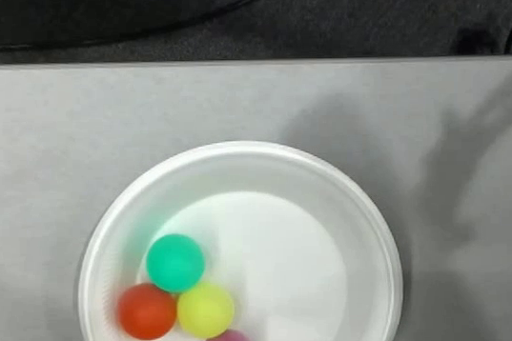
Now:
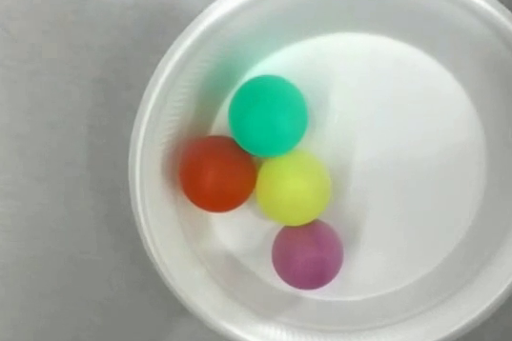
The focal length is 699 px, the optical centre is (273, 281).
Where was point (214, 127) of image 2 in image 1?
[138, 278]
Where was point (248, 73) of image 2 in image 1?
[155, 236]
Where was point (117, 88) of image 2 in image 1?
[61, 265]
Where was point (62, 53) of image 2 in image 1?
[16, 249]
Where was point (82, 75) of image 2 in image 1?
[34, 262]
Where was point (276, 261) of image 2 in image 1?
out of view
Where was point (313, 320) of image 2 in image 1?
out of view
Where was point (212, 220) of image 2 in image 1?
out of view
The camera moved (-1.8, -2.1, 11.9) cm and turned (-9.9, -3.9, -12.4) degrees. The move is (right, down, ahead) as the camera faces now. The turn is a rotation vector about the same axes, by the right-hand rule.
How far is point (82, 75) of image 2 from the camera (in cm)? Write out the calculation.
In image 1: (34, 262)
Lens distortion: small
Corrected for the turn = (34, 262) rotated by (9.9, 3.9, 12.4) degrees = (103, 95)
Shift in x = 103 - 82 = 21 px
Pixels from centre = 103 - 273 = -170 px
Depth = (focal length * move right - pixels from centre * move ahead) / shift = (699 * (-1.8) - (-170) * 11.9) / 21 = (-1258.2 - (-2023)) / 21 = 764.8 / 21 = 36.4 cm
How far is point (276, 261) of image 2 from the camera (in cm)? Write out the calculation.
In image 1: out of view, so can't triangulate
Estimated depth ≈ 37.2 cm
